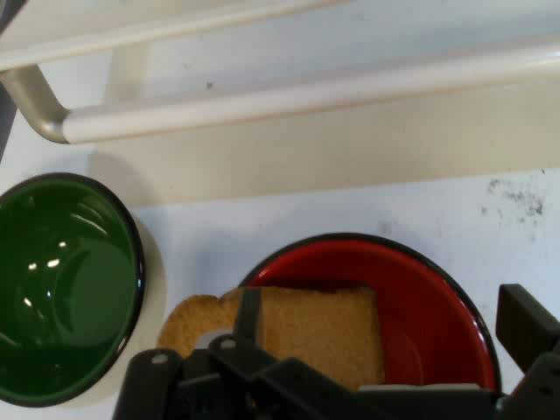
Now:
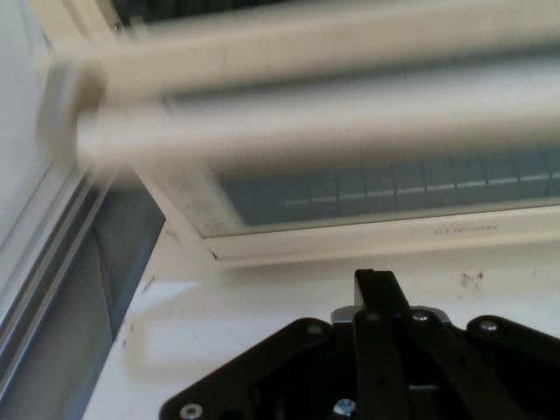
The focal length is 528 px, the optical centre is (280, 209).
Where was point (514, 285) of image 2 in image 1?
out of view
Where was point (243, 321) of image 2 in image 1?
out of view
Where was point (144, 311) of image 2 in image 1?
out of view
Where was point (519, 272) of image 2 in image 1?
out of view
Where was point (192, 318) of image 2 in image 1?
out of view
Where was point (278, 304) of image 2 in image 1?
out of view
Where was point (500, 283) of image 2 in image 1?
out of view
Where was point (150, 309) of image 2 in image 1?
out of view
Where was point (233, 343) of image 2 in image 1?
out of view
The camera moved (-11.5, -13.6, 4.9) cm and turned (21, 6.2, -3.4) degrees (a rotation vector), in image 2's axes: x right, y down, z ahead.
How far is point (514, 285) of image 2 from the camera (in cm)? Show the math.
Match in image 1: out of view, so can't triangulate
Depth ≈ 42.0 cm
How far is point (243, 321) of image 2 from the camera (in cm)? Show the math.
Match in image 1: out of view, so can't triangulate
Depth ≈ 44.8 cm
